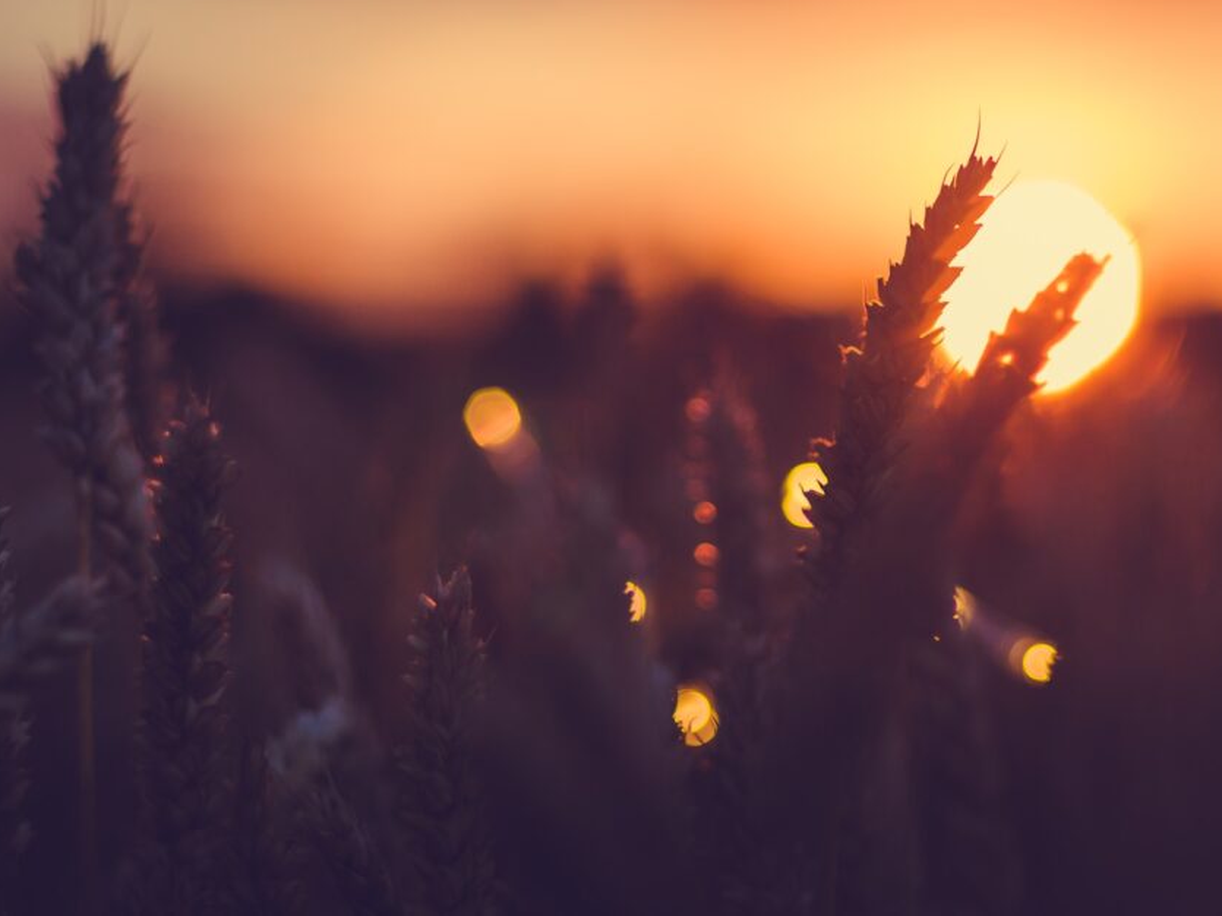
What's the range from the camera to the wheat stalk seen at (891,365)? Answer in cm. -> 34.6 centimeters
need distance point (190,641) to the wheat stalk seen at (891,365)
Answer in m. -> 0.145 meters
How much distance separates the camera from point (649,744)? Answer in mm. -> 407 millimeters
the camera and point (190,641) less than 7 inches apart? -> No
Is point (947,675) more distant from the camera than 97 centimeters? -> No
